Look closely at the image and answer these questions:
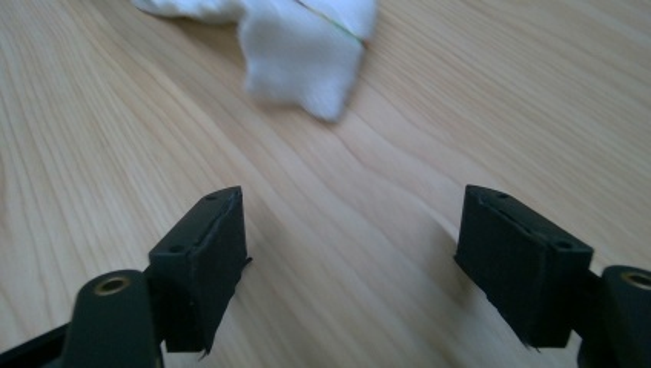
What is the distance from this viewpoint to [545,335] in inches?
2.54

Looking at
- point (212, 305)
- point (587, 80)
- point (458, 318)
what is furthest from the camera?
point (587, 80)

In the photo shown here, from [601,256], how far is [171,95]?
0.164m

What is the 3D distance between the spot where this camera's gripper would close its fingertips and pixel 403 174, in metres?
0.022

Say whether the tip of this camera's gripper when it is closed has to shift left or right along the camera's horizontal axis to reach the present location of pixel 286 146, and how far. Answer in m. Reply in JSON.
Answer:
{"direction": "left", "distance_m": 0.023}

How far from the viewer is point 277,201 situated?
0.113 m

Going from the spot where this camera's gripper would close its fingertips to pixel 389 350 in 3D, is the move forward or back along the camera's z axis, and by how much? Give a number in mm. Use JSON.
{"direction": "back", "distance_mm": 20}

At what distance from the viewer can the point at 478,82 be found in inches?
5.52

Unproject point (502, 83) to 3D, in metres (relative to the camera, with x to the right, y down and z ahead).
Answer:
(0.075, -0.042, 0.140)

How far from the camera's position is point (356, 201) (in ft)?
0.372

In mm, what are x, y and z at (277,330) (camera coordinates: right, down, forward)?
(-14, 42, 94)

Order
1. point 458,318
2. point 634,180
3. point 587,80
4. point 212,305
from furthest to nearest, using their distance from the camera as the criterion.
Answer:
point 587,80 → point 634,180 → point 458,318 → point 212,305

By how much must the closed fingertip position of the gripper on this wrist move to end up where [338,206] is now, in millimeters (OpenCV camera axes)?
(-4, 1, 0)

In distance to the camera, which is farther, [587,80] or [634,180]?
[587,80]

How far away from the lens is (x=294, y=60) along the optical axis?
129mm

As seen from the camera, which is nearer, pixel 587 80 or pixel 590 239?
pixel 590 239

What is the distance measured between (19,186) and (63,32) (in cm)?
8.2

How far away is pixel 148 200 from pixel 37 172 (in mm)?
43

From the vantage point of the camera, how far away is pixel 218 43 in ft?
0.492

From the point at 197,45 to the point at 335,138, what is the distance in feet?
0.263

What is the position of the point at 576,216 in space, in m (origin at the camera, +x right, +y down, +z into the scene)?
(0.085, 0.011, 0.111)

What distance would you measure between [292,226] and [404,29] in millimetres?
109

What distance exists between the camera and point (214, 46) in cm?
14.9

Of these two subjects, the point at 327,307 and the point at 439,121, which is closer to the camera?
the point at 327,307

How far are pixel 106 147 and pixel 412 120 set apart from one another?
11.6 cm

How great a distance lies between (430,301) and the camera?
0.098 m

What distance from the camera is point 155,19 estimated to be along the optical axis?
15.8cm
